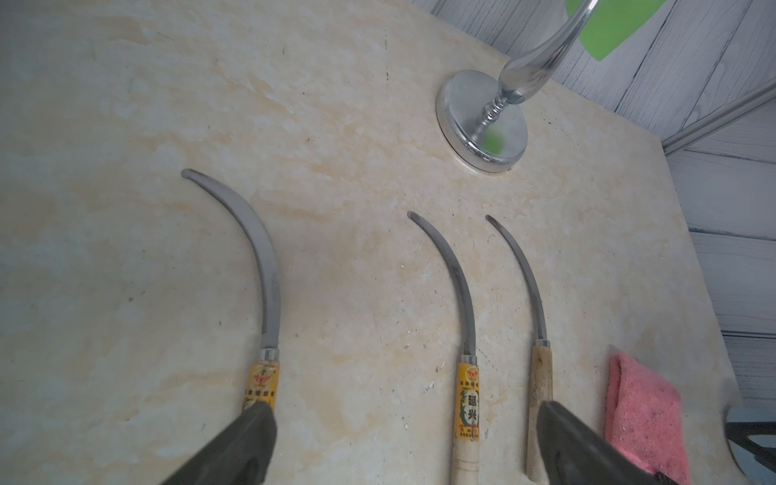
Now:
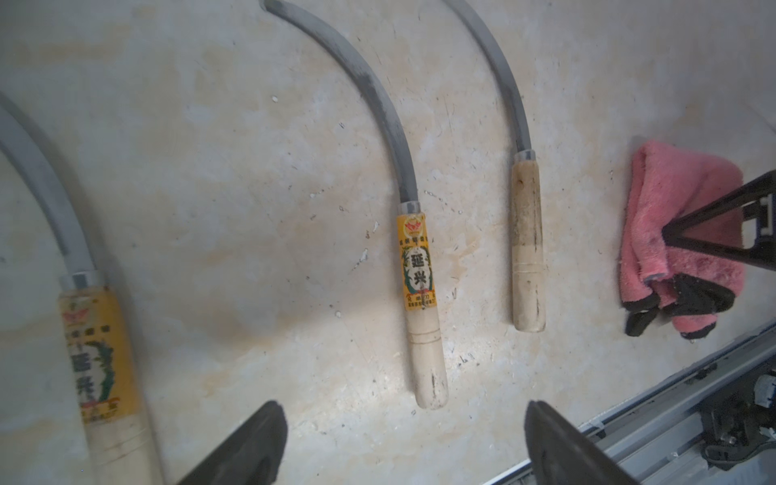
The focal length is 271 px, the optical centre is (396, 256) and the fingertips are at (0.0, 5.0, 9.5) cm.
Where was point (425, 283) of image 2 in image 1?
[475, 420]
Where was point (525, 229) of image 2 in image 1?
[542, 396]
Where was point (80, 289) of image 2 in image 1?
[269, 360]
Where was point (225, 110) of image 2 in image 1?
[374, 265]
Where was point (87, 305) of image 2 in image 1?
[270, 374]
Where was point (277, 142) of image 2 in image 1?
[397, 292]
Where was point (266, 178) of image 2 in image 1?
[386, 312]
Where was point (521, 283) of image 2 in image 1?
[536, 439]
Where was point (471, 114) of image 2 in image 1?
[510, 304]
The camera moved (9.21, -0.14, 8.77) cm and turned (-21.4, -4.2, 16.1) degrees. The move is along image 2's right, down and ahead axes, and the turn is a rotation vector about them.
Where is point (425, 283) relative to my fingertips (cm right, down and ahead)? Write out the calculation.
Same point in image 1: (475, 420)
Lens distortion: small
Corrected for the turn = (475, 420) rotated by (21.4, 4.2, -16.1) degrees = (511, 279)
Disparity in x = 511 − 425 = 86 px
Pixels from centre = 511 − 396 = 115 px
Depth = (focal length × move right − pixels from centre × move ahead) / disparity = (271 × 9.21 − 115 × 8.77) / 86 = (2495.91 − 1008.55) / 86 = 1487.36 / 86 = 17.3 cm
Right of the camera = (x − centre x) × depth / focal length = (425 − 396) × 17.3 / 271 = 1.9 cm
Down from the camera = (y − centre y) × depth / focal length = (283 − 256) × 17.3 / 271 = 1.7 cm
Offset = (right, down, depth) − fingertips = (1.9, 1.7, 17.3) − (0.0, 5.0, 9.5) = (1.9, -3.3, 7.8) cm
Would the fingertips close on that exact spot? no
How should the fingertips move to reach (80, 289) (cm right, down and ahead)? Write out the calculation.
Same point in image 1: (269, 360)
Lens distortion: small
Corrected for the turn = (269, 360) rotated by (21.4, 4.2, -16.1) degrees = (318, 279)
Disparity in x = 318 − 80 = 238 px
Pixels from centre = 318 − 396 = -78 px
Depth = (focal length × move right − pixels from centre × move ahead) / disparity = (271 × 9.21 − (-78) × 8.77) / 238 = (2495.91 − (-684.06)) / 238 = 3179.97 / 238 = 13.4 cm
Right of the camera ≈ -15.7 cm
Down from the camera ≈ 1.5 cm
Offset = (right, down, depth) − fingertips = (-15.7, 1.5, 13.4) − (0.0, 5.0, 9.5) = (-15.7, -3.5, 3.9) cm
Would the fingertips close on that exact spot? no
